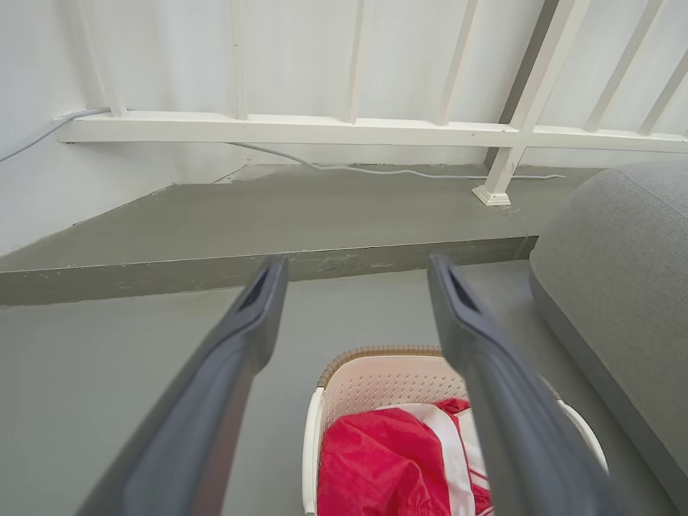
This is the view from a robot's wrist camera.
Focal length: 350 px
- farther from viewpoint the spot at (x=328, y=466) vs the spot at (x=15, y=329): spot at (x=15, y=329)
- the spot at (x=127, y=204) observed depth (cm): 67.3
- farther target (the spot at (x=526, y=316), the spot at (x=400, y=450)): spot at (x=526, y=316)
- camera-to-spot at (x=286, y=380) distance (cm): 52.8
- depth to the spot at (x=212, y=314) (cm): 59.9
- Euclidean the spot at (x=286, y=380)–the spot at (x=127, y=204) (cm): 46.5
